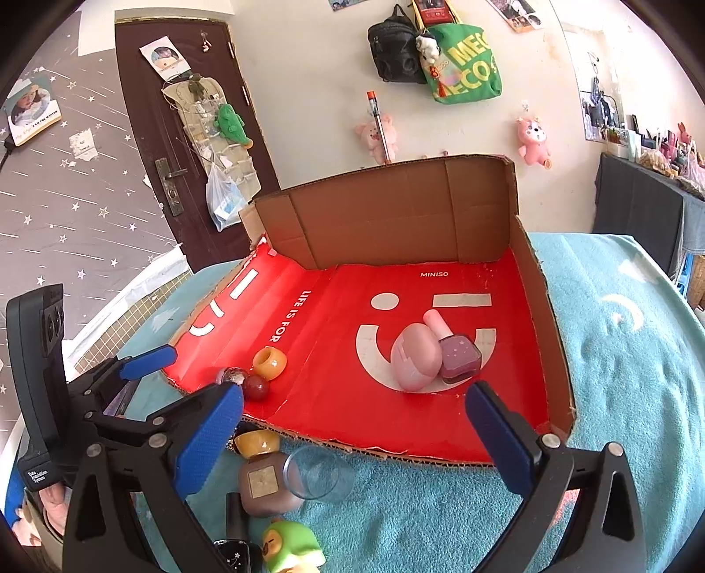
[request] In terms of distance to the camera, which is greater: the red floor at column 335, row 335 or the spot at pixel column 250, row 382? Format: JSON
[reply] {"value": "red floor at column 335, row 335"}
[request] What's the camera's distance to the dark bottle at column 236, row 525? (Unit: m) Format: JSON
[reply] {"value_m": 0.133}
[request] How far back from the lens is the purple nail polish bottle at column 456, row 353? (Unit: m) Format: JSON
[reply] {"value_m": 0.200}
